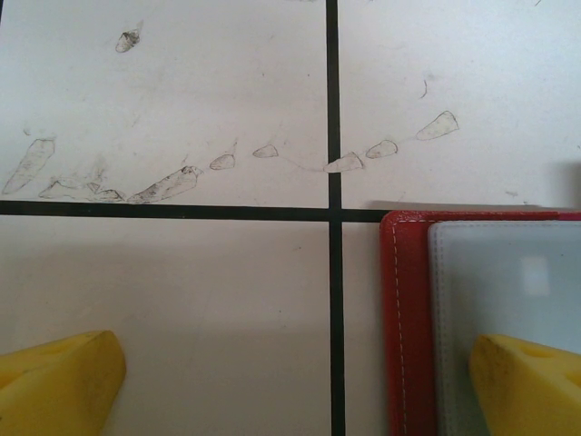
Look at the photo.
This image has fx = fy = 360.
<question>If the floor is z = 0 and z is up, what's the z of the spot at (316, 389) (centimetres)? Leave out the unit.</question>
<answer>0.0</answer>
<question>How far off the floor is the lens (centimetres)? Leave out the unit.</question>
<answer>10.3</answer>
